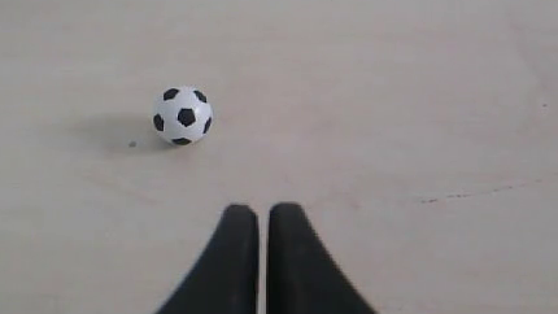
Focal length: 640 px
side offset from the jaws to the soccer ball at (182, 114) (inches; positive means right): -1.8
the soccer ball at (182, 114) forward distance from tips along the approach axis (inches): 9.4
